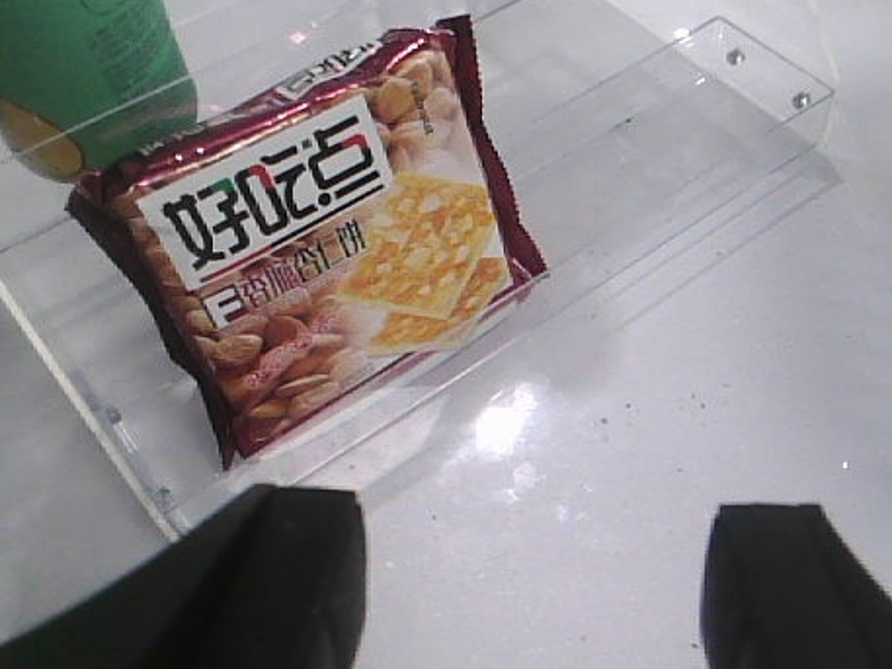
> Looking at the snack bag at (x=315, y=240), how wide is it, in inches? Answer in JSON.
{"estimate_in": 5.3}
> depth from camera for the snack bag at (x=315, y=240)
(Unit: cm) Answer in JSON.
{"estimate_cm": 32.5}
